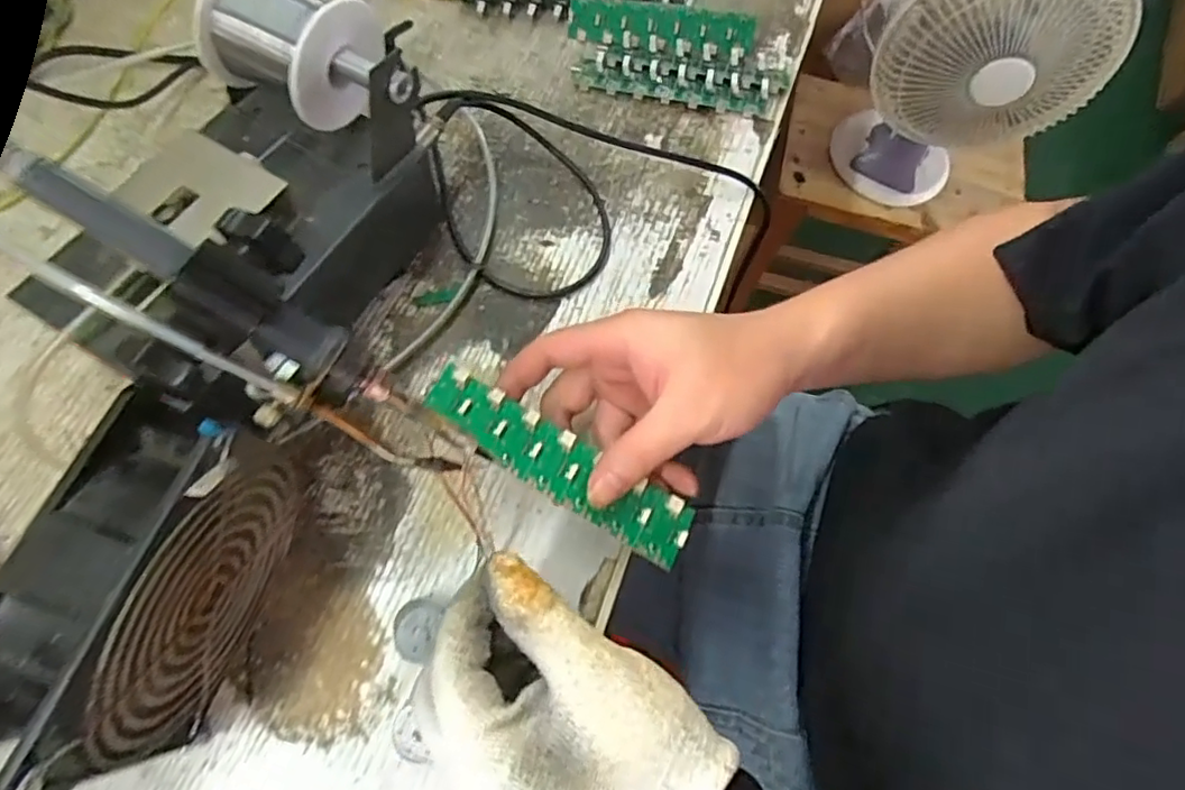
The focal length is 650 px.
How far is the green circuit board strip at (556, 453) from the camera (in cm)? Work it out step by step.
Edges: (427, 388), (686, 542)
Physical size: about 14.2 cm
Apparent size = sqrt((686 - 427)^2 + (542 - 388)^2) = 301 px
Distance = focal length * physical size / apparent size = 650 * 14.2 / 301 = 30.7 cm
